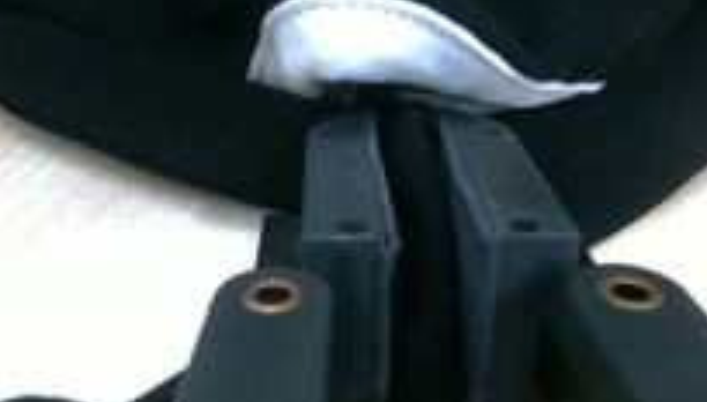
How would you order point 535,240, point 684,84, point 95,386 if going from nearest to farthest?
point 535,240 → point 95,386 → point 684,84

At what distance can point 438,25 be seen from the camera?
0.120m

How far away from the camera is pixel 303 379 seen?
0.062 metres

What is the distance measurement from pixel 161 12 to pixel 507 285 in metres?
0.094

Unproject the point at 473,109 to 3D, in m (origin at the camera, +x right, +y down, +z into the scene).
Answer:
(0.021, -0.016, 0.133)

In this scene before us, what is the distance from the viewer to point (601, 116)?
145 mm

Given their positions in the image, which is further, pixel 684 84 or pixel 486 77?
pixel 684 84

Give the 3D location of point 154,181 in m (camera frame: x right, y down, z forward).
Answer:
(-0.033, -0.003, 0.123)

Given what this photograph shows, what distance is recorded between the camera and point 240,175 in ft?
0.398

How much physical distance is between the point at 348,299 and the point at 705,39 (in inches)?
4.79

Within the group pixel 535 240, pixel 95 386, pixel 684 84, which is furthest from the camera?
pixel 684 84

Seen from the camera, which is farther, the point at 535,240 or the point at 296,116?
the point at 296,116

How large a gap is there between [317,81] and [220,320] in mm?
66

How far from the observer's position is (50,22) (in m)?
0.137

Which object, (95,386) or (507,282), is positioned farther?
(95,386)

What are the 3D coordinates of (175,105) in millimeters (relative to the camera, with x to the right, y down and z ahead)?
(-31, -17, 128)

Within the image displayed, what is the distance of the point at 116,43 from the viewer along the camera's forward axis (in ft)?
0.449

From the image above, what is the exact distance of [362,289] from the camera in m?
0.080

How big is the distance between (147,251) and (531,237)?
6.2 cm

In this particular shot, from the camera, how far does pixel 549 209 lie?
3.30 inches

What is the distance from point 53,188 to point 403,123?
60 millimetres

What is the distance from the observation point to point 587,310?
0.233ft

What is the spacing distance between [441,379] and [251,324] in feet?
0.096
